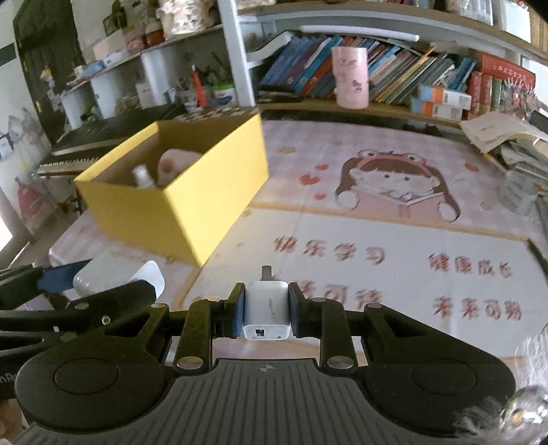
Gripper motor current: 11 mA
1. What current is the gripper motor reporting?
11 mA
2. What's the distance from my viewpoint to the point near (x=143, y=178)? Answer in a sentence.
Seen from the camera, the point near (x=143, y=178) lies at a depth of 28.9 cm.
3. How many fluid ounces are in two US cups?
16 fluid ounces
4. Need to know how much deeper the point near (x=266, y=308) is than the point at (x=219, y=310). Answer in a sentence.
The point near (x=266, y=308) is farther from the camera than the point at (x=219, y=310) by 2.7 cm.
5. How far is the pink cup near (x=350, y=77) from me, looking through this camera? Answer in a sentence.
The range from the camera to the pink cup near (x=350, y=77) is 51.9 cm.
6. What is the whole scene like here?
It looks like a cluttered desk or study area with a pale tabletop decorated with a faded floral pattern. A yellow open box sits on the left, and a row of books and a pink cup stand along the back. Black gripper parts fill the bottom of the view, near a small white object.
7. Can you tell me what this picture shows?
A black gripper is over a light patterned tabletop, with a small white object in the middle of the view and shelves of books behind.
